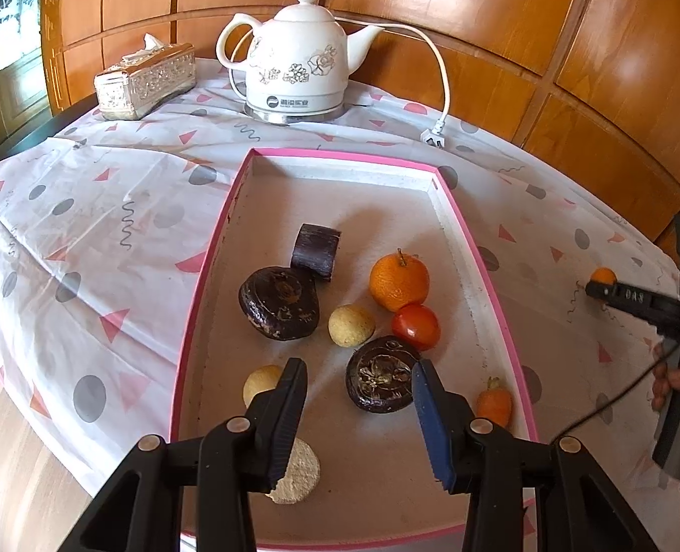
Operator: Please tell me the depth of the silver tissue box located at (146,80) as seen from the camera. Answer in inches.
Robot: Relative to the camera, the silver tissue box located at (146,80) sits at a depth of 13.4 in.
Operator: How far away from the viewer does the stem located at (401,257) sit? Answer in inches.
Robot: From where the picture was taken, the stem located at (401,257) is about 7.3 in away.
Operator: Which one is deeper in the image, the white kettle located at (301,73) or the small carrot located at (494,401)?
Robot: Of the two, the small carrot located at (494,401) and the white kettle located at (301,73), the farther is the white kettle.
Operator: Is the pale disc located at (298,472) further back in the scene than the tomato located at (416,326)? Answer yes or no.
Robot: No.
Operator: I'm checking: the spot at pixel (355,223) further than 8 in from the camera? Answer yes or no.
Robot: Yes.
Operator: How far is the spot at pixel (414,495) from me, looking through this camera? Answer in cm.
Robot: From the lens, the spot at pixel (414,495) is about 12.7 cm away.
